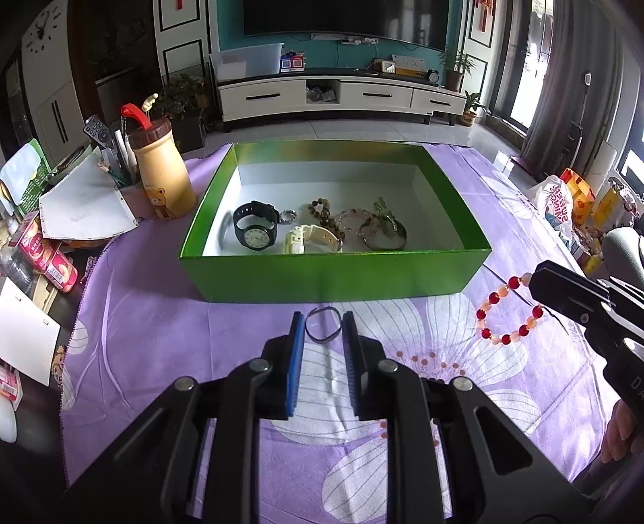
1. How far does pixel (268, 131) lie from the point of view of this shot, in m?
Somewhere near 1.555 m.
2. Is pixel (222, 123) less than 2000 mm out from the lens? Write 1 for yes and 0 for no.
1
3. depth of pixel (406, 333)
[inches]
About 8.6 in.
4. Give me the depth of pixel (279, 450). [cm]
I'd estimate 14.9 cm.
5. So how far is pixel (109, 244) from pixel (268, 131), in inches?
Roughly 60.7 in in a straight line.
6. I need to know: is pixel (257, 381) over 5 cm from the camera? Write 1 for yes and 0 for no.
1
